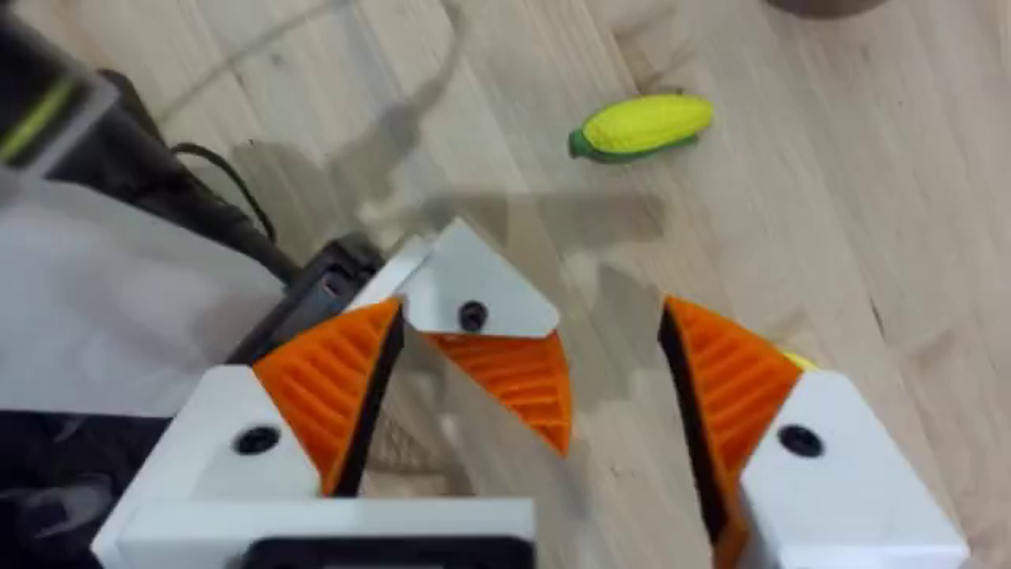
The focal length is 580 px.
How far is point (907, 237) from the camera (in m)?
0.40
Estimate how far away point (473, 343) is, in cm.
22.1
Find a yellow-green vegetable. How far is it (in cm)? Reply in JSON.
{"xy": [642, 128], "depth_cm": 34.8}
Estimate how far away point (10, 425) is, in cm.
110.9
